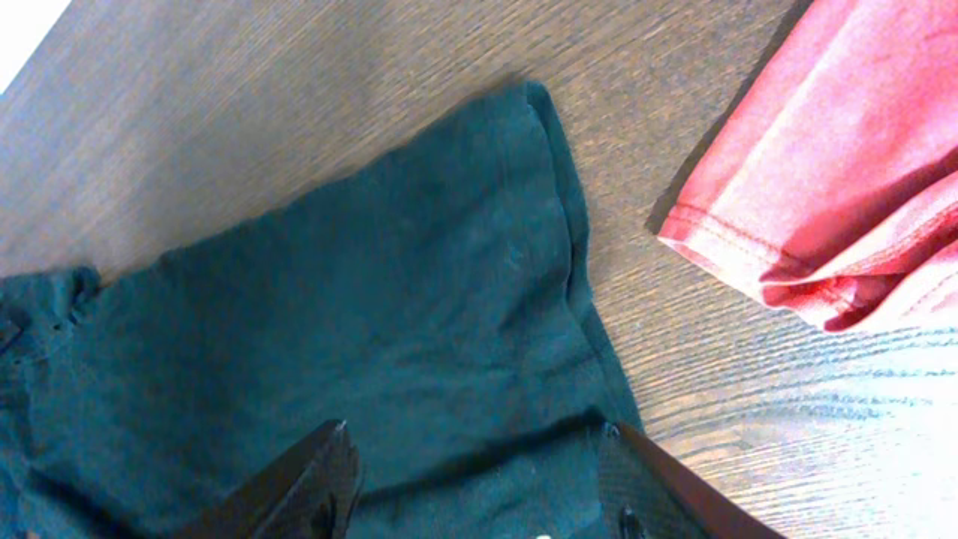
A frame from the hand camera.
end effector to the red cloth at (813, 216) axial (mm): 97
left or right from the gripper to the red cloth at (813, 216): right
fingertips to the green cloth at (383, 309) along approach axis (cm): 15.5
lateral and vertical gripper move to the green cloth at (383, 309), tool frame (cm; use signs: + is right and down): -4.9, 5.6
